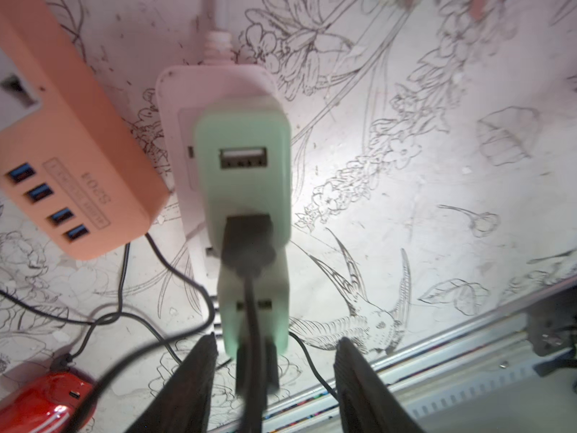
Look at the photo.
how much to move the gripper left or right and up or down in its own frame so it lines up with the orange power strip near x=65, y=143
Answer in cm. 8.7 cm to the left, 6.7 cm up.
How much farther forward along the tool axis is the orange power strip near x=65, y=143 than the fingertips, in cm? 3.9 cm.
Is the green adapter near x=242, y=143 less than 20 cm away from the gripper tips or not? Yep.
